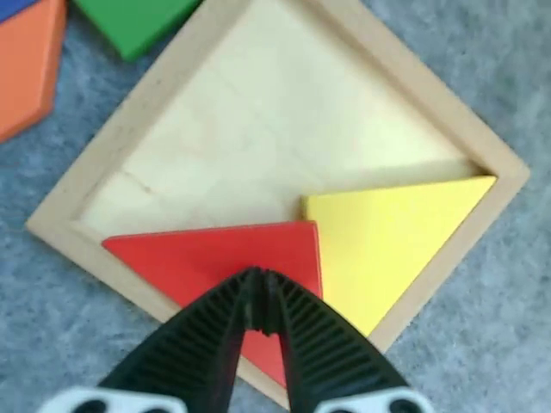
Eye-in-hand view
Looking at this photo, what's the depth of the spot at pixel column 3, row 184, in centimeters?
12.2 cm
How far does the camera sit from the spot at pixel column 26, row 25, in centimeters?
10.9 cm
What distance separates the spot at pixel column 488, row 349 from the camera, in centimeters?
15.4 cm
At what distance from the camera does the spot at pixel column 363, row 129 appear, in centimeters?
13.4 cm
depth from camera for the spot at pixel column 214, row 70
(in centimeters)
12.5 cm
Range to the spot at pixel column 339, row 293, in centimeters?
13.3 cm
